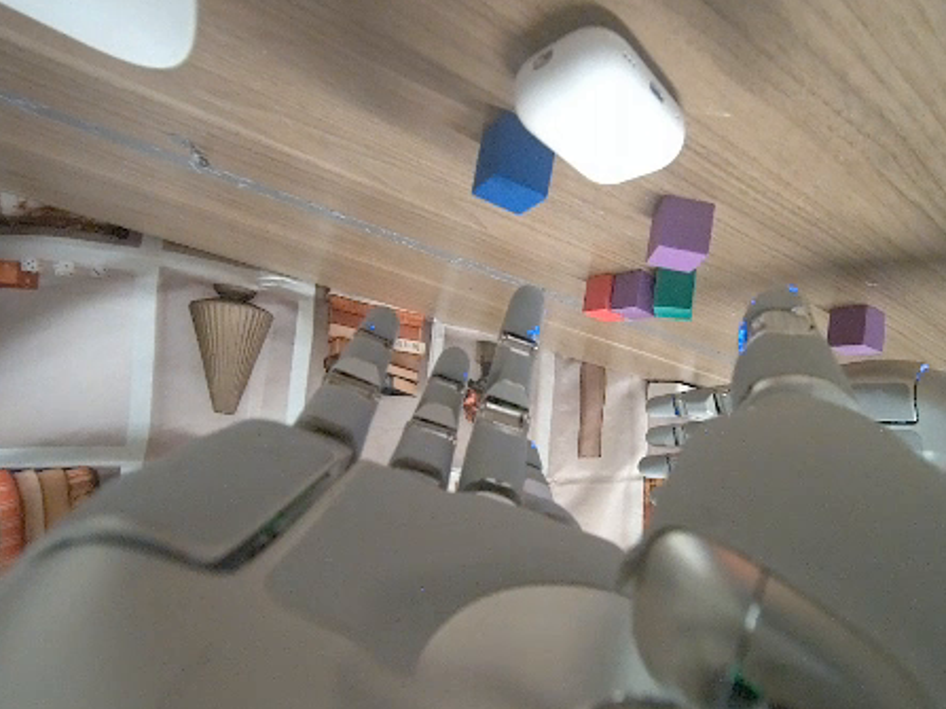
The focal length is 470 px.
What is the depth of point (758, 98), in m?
0.16
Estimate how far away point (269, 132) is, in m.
0.24
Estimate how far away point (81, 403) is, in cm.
47.5
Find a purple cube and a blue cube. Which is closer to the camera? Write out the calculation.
Purple cube: pixel (680, 229), depth: about 23.1 cm
Blue cube: pixel (513, 164), depth: about 19.3 cm
Compare the depths: 19.3 < 23.1
Closer: blue cube
